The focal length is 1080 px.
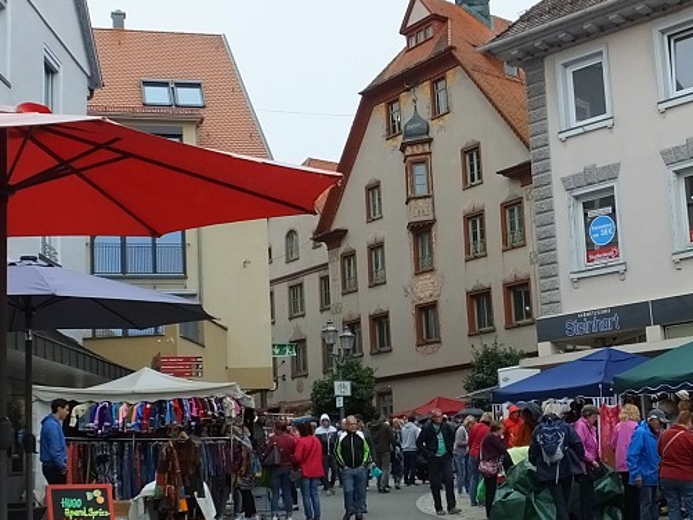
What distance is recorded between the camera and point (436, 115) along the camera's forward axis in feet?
130

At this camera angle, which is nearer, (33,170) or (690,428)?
(33,170)

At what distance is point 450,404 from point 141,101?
1369cm

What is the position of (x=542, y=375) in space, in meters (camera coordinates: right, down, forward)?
(3.23, 1.90, 17.50)

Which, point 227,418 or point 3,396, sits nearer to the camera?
point 3,396

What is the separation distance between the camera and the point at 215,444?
1654 centimetres

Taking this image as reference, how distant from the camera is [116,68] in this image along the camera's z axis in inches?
1426

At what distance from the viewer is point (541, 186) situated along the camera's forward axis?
24.1 metres

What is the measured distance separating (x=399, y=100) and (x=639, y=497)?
1141 inches

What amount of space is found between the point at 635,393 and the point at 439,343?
78.3 feet

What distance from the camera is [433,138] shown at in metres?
39.5

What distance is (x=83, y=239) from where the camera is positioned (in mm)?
26828

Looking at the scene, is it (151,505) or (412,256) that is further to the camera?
(412,256)

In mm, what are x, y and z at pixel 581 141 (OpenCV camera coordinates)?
(5108, -2553, 23350)

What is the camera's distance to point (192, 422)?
16692 mm

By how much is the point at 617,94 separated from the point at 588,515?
1127cm

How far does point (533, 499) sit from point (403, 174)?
2693cm

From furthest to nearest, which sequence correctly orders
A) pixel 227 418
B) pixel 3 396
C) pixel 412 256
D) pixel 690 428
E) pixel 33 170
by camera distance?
pixel 412 256 → pixel 227 418 → pixel 690 428 → pixel 33 170 → pixel 3 396

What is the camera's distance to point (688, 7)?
2159cm

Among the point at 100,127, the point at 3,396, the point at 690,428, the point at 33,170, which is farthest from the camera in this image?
the point at 690,428

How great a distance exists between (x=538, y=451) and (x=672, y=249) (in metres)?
9.41

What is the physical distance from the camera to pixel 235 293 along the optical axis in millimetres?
33554

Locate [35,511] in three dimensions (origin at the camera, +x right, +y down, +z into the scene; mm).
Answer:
(-2634, 2136, 9203)
